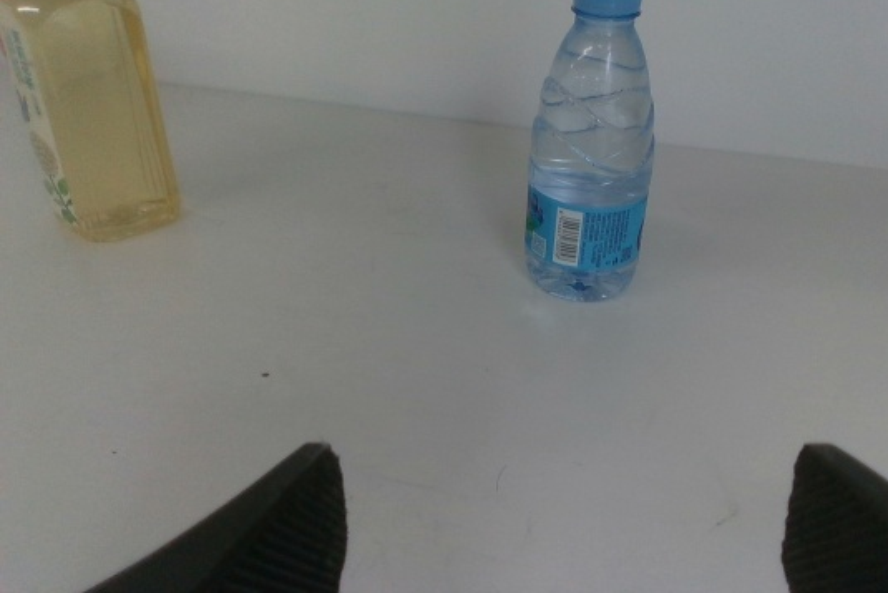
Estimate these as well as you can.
The tea bottle at (90, 130) right of the gripper? Return a boolean.
false
How far does the arm still need to advance before the fingertips are even with the tea bottle at (90, 130)? A rough figure will do.
310 millimetres forward.
vertical offset of the tea bottle at (90, 130) from the tool axis in the end effector's frame? A rough figure will do.
13 millimetres up in the wrist view.
